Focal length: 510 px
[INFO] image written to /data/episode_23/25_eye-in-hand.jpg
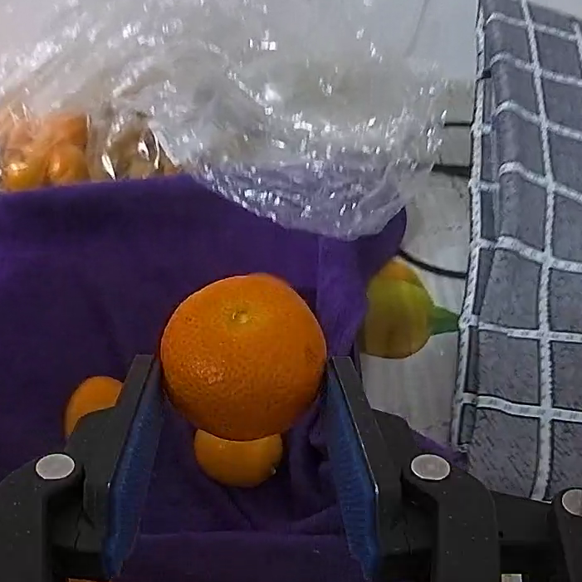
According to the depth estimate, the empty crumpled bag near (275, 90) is 29.9 cm from the camera.
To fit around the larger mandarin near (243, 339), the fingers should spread 3.7 cm.
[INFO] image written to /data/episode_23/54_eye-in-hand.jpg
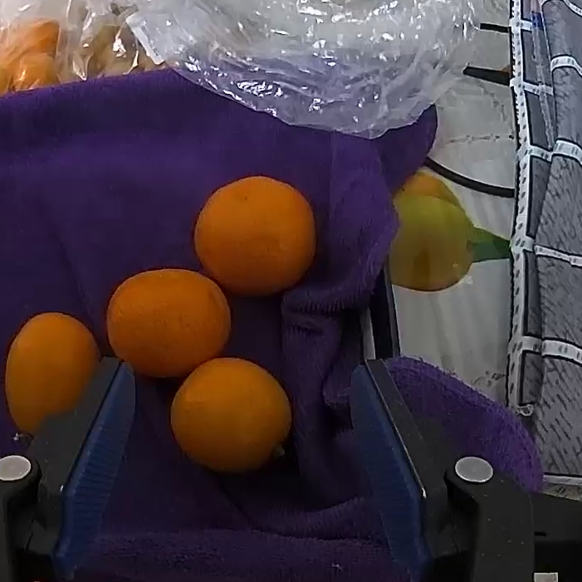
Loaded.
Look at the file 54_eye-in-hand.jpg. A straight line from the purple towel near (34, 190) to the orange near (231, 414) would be 16.5 cm long.
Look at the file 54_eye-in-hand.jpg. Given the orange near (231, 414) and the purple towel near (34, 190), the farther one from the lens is the purple towel.
